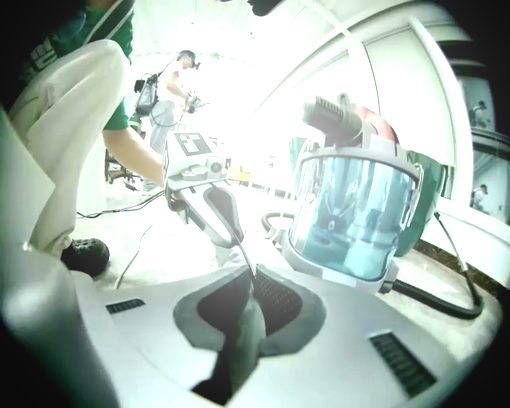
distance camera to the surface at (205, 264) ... 1.0 ft
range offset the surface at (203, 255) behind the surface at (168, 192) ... 0.5 ft
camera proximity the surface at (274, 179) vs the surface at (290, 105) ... the surface at (274, 179)
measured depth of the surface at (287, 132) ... 7.3 ft
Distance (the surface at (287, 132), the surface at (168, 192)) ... 8.8 ft
